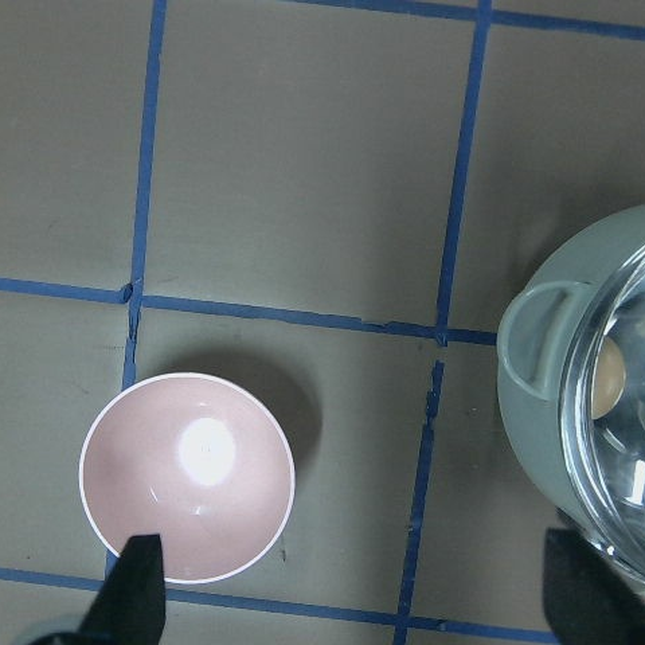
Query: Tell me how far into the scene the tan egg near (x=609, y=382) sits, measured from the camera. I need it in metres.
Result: Estimated at 0.408 m.
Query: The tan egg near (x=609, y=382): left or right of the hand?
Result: Going by the photo, right.
